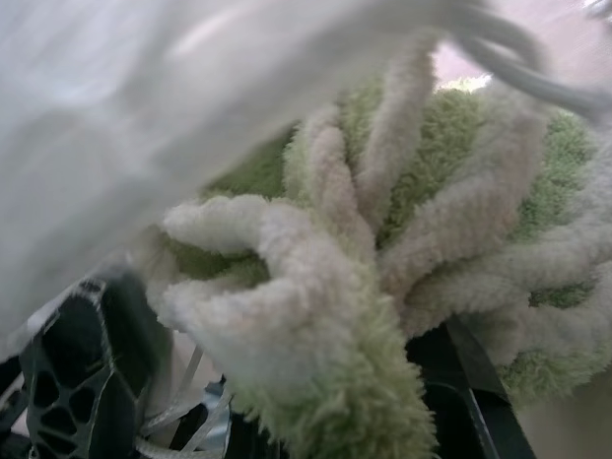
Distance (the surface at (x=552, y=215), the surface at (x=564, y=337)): 3 cm
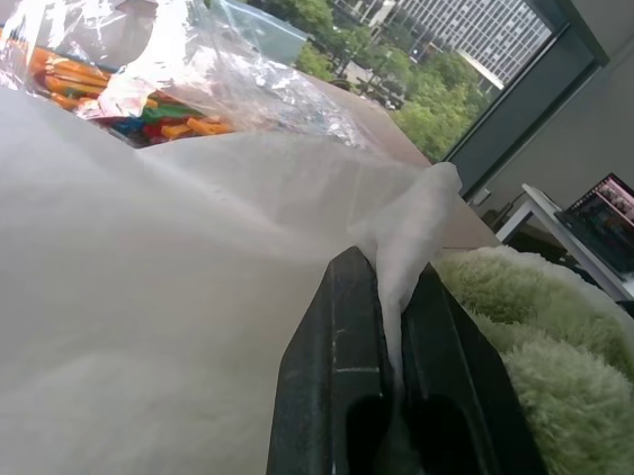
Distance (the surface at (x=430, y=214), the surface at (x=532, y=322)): 3 cm
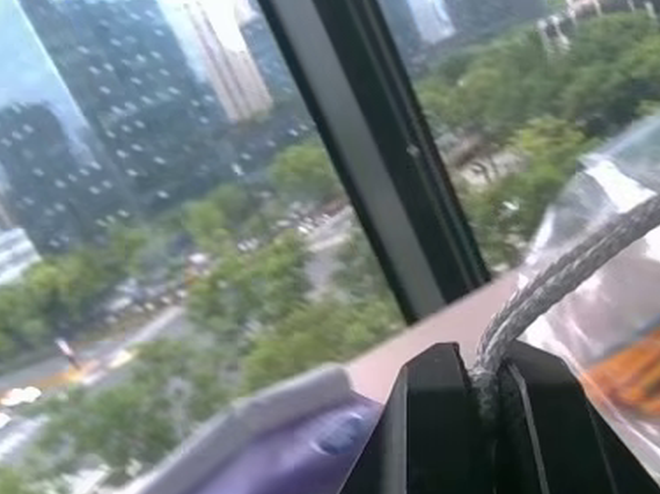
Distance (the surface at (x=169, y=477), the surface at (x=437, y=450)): 30 cm
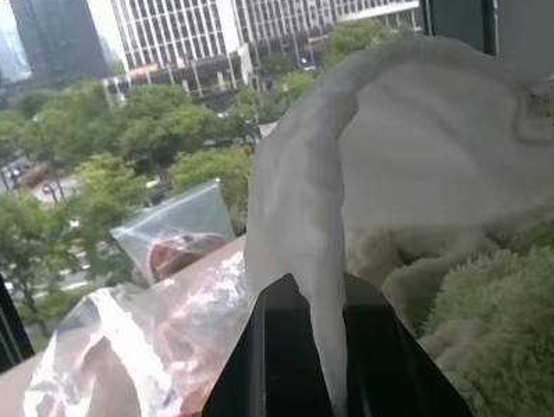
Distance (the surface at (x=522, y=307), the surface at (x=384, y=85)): 6 cm
